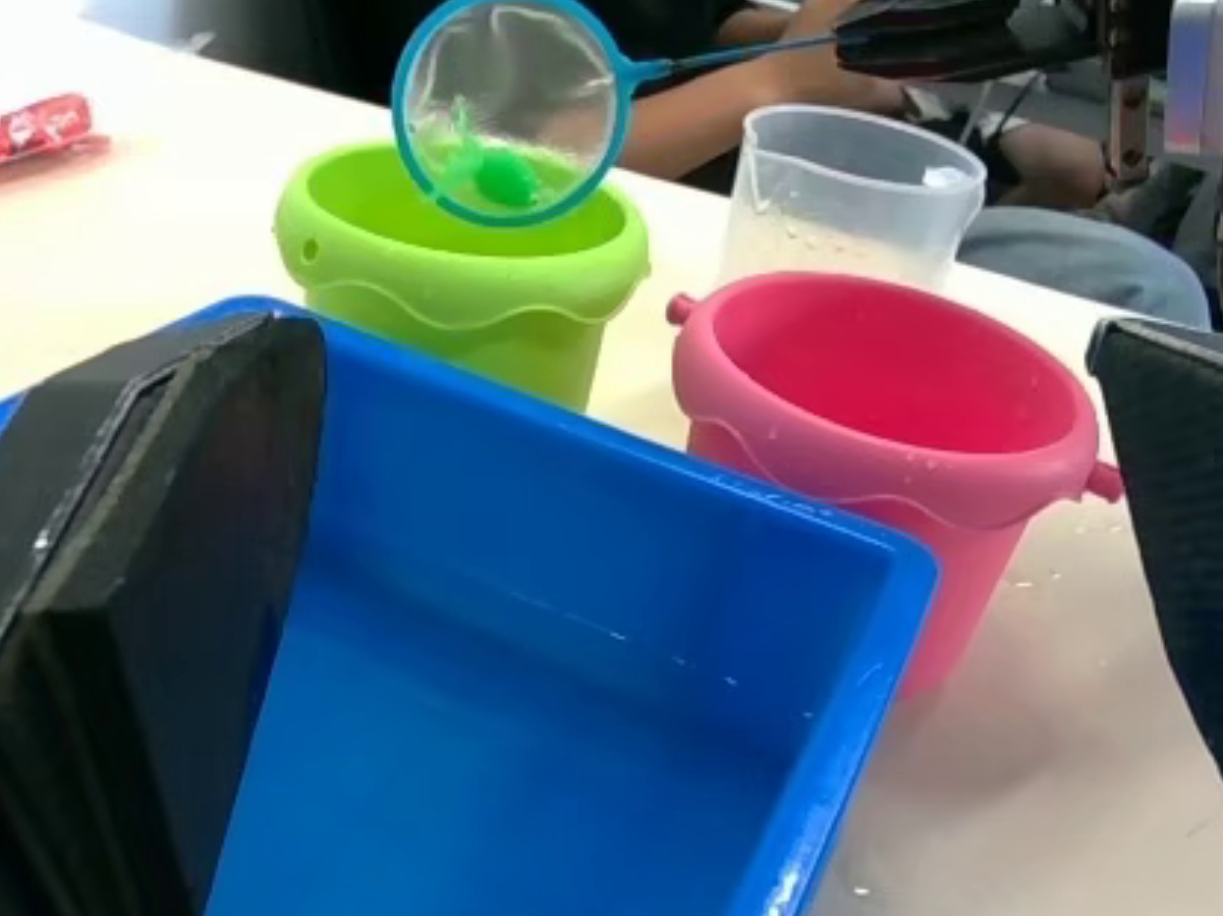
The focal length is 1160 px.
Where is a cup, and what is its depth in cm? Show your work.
Pixel: (873, 399)
Edges: (762, 277), (1009, 558)
Size in the image = √((1009 − 762)² + (558 − 277)²) = 374 px
True size ≈ 10.2 cm
Depth = focal length × true size / size in the image = 1160 × 10.2 / 374 = 31.6 cm
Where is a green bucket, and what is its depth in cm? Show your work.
Pixel: (514, 304)
Edges: (286, 186), (617, 308)
Size in the image = √((617 − 286)² + (308 − 186)²) = 353 px
True size ≈ 10.1 cm
Depth = focal length × true size / size in the image = 1160 × 10.1 / 353 = 33.2 cm
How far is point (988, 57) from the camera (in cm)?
34.7
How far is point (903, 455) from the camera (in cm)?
26.3
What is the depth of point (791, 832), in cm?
18.4
